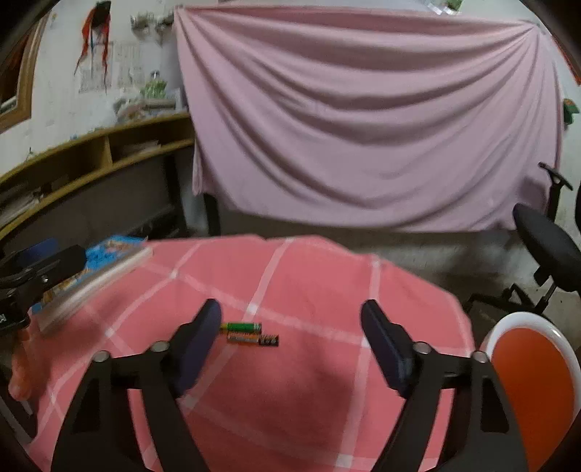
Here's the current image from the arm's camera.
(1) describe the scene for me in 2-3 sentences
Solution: A table covered with a pinkish cloth has two small block-like items, one with a green top, lying near its middle. Behind it hangs a large pink sheet, with a wooden shelf unit on the left and a black chair and a round orange and white object on the right. Dark gripper parts show along the bottom and left edges.
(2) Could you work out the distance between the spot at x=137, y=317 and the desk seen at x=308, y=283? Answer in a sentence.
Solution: Between the spot at x=137, y=317 and the desk seen at x=308, y=283, the distance is 16.8 centimeters.
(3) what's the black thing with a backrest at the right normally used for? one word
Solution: Sitting
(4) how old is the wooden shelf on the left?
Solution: Can't tell from the photo.
